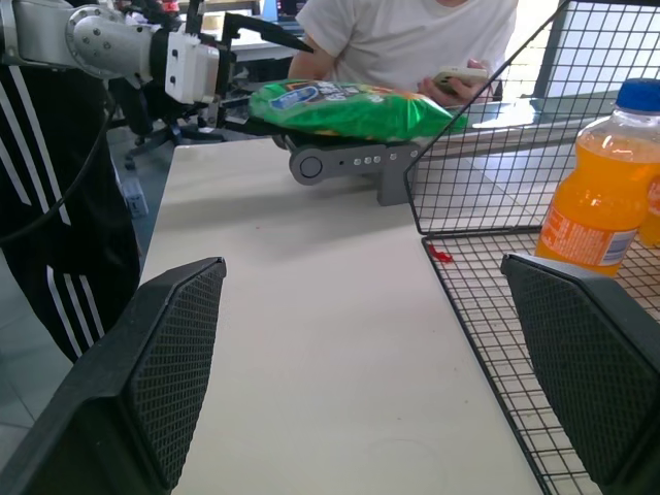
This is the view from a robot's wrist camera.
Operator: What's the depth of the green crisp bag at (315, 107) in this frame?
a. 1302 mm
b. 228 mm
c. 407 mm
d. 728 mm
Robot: c. 407 mm
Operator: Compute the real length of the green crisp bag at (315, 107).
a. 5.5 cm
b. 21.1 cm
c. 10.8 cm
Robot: b. 21.1 cm
